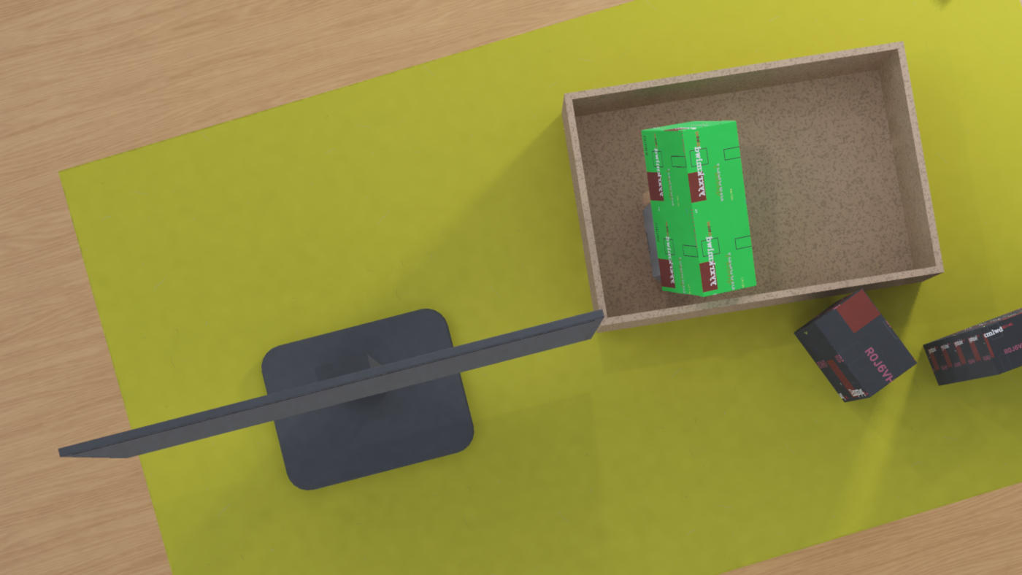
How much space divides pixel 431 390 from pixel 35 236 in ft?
3.122

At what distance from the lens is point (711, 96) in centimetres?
232.1

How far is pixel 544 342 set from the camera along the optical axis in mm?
1993

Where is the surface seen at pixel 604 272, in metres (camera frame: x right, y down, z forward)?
(0.107, -0.017, 2.303)

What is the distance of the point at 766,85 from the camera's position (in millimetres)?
2308

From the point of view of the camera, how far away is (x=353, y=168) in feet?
7.602

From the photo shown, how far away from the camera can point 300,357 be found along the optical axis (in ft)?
7.505

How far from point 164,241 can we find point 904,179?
2.800 ft

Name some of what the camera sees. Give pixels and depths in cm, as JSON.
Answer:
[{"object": "box", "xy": [855, 347], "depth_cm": 213.3}]

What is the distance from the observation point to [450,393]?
2.284m

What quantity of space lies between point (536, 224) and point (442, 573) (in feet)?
1.361

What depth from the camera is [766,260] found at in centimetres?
230.4

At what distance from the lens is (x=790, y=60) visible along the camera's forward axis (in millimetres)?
2206

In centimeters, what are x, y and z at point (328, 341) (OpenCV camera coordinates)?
(-21.0, 6.2, 228.9)

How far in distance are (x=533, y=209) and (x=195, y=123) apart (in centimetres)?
86.0
